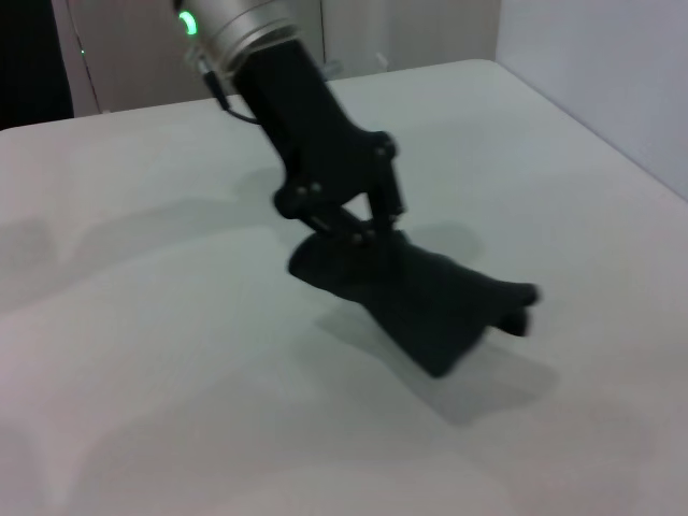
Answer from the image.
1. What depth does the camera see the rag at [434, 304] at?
Looks like 36.3 cm.
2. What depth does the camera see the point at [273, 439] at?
Looks like 37.8 cm.
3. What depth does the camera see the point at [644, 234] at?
Looks like 52.5 cm.
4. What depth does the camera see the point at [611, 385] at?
Looks like 40.7 cm.
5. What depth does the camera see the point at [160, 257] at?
Looks like 51.0 cm.
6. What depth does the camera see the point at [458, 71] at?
Looks like 77.6 cm.
